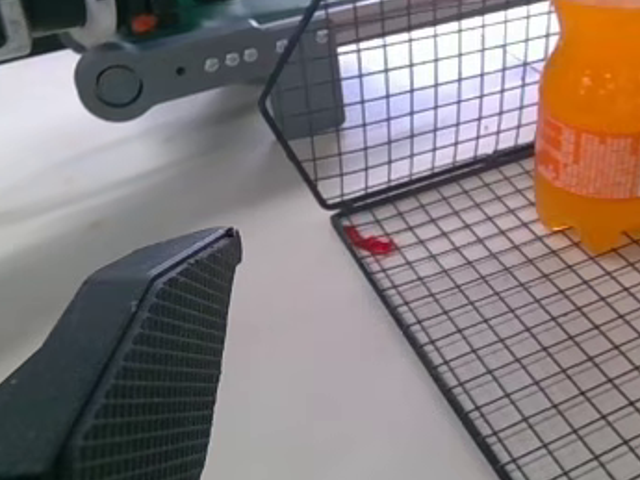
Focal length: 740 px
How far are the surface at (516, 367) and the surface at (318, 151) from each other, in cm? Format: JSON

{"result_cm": 20.0}

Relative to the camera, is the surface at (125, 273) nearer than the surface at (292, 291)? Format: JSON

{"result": true}

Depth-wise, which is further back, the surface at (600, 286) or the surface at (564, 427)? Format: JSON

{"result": "surface at (600, 286)"}

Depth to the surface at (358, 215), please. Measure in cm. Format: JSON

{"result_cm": 37.4}

